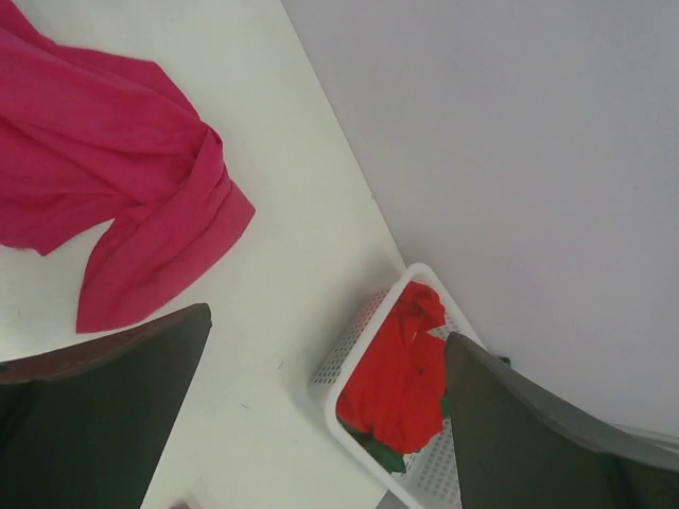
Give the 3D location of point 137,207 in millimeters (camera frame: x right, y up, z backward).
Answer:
(-211, 55, -426)

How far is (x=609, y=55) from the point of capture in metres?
0.383

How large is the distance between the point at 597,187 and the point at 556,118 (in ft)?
0.304

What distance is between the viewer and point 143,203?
43.0cm

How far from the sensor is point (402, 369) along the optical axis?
22.16 inches

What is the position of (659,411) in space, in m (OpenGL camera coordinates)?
(0.456, -0.217, -0.587)

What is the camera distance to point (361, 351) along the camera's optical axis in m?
0.501

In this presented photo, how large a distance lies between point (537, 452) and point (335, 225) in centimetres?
53.0

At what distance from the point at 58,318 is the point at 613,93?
0.578m

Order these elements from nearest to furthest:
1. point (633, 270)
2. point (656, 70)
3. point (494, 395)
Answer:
point (494, 395) → point (656, 70) → point (633, 270)

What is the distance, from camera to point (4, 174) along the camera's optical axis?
1.141ft

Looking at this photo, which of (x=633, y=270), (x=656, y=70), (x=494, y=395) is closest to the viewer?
(x=494, y=395)

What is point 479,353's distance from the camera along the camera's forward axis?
0.419ft

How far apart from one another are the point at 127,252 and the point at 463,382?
0.382m

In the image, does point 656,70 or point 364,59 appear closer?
point 656,70

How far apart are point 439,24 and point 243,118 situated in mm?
262

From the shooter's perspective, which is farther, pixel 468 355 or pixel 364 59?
pixel 364 59

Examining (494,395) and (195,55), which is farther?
(195,55)

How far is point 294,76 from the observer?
1.945 feet

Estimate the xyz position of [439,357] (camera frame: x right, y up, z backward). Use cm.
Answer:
(13.9, -13.7, -58.0)

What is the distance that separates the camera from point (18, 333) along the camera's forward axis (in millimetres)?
371

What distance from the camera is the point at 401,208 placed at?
2.246ft

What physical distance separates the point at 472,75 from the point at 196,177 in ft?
1.093
